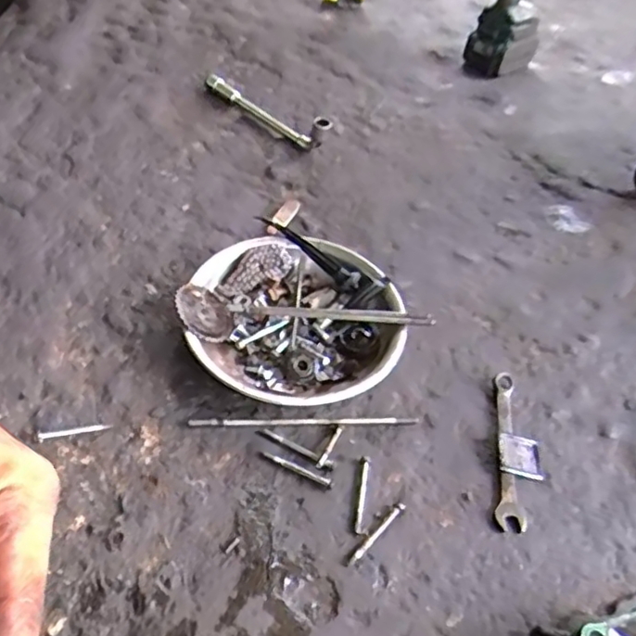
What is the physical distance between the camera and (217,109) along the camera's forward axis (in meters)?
0.891

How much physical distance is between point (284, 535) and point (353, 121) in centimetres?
61.2

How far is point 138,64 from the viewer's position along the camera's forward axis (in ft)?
2.981

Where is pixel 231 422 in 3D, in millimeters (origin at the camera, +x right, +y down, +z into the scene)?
(-77, 92, 532)

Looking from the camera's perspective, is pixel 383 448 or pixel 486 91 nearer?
pixel 383 448

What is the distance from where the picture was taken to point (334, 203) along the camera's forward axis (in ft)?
2.559

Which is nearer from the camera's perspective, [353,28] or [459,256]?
[459,256]

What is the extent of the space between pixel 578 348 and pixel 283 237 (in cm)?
32.7

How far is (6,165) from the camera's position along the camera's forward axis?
71.4cm

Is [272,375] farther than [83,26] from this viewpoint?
No

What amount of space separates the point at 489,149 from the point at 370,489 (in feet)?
1.946

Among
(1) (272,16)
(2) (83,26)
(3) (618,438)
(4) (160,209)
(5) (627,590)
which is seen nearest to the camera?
(5) (627,590)

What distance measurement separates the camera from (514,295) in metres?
0.706

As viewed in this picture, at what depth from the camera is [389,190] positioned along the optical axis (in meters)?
0.813

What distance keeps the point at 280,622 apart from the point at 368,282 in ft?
1.097

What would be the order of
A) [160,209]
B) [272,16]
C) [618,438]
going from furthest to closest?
[272,16] → [160,209] → [618,438]

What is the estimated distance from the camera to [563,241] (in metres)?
0.777

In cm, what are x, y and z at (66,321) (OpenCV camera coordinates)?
(-24.8, 0.3, 58.6)

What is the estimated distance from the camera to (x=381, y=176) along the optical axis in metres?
0.831

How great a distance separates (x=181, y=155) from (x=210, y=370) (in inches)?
14.91

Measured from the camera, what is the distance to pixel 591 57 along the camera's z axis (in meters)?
1.166

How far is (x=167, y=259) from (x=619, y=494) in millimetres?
497

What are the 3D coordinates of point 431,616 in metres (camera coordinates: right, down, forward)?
(0.083, 0.220, 0.446)
